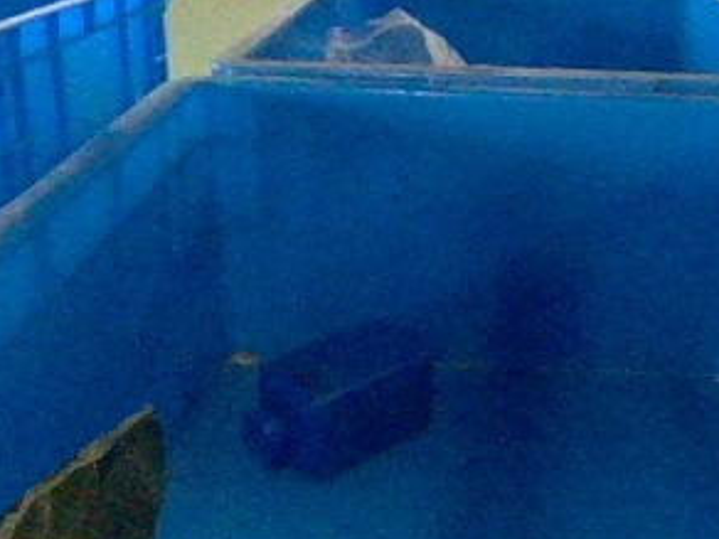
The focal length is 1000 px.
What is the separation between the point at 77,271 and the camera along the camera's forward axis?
0.366 metres

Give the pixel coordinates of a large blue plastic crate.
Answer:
[493, 114]

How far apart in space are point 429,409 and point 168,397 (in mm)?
122

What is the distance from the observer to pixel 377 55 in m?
0.749

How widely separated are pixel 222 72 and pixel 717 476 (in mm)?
323

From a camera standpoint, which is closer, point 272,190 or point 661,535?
point 661,535

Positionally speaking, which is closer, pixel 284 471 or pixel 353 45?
pixel 284 471

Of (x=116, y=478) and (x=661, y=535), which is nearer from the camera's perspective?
(x=116, y=478)

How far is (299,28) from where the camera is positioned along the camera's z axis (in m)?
0.699

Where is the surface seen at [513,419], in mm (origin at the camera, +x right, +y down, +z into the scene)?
(77, 76, 495)

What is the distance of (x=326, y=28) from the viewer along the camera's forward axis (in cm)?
78.9

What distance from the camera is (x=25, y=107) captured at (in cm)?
69.8

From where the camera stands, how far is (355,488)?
0.454 metres

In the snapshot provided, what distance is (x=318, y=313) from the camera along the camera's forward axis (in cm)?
54.7

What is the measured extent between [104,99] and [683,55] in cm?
50.8

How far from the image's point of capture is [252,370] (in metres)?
0.548

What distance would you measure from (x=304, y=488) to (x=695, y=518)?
175 millimetres

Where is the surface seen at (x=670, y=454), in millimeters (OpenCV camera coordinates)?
(150, 89, 465)
